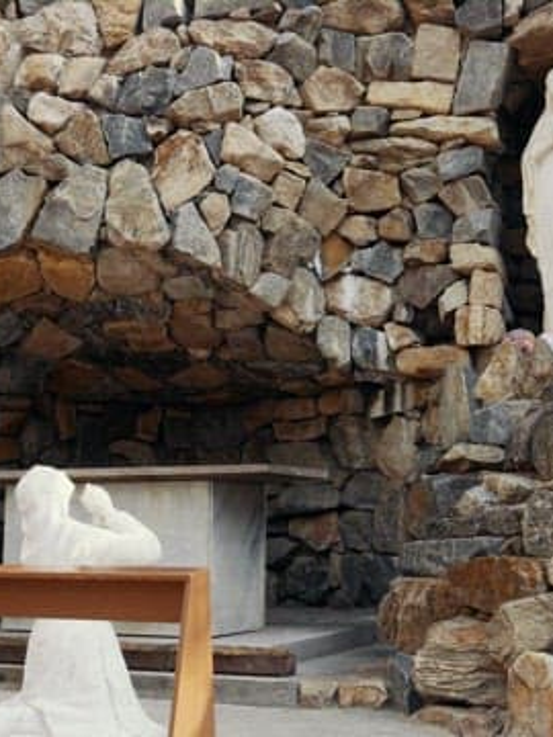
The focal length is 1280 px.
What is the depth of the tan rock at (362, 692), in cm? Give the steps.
Edges: (336, 692), (389, 694)
Actual span ~ 23.8 cm
Span in the image = sqrt((389 - 336)**2 + (694 - 692)**2) = 53 px
Depth = focal length * actual span / span in the image = 1280 * 23.8 / 53 = 574.8 cm
